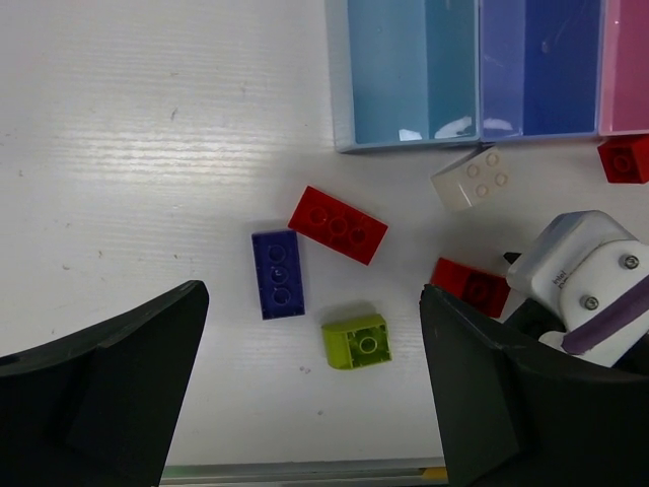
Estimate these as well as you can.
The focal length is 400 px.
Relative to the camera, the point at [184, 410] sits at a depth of 12.1 inches.
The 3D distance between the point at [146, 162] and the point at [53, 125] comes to 2.5 inches.
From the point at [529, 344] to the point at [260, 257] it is 8.5 inches.
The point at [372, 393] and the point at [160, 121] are 10.2 inches apart.
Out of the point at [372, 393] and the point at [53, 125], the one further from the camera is the point at [372, 393].
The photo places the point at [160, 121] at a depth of 10.5 inches.
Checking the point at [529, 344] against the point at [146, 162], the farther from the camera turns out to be the point at [146, 162].
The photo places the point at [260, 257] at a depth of 11.1 inches.
